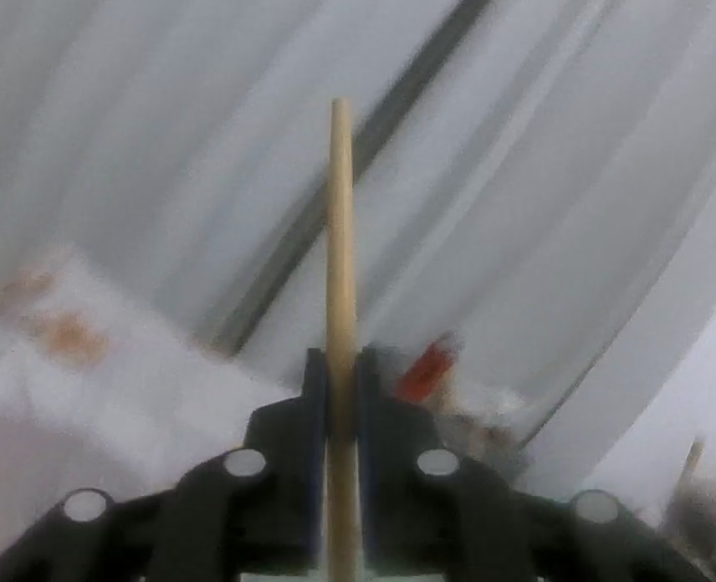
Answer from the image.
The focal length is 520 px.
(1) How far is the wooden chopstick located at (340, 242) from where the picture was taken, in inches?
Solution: 5.7
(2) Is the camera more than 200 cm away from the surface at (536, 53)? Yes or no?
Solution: no
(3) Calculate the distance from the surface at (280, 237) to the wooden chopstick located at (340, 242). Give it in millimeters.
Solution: 1036
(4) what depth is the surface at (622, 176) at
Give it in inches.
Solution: 54.4
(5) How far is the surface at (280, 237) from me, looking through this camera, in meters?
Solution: 1.161
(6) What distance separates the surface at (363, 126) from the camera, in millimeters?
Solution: 1100
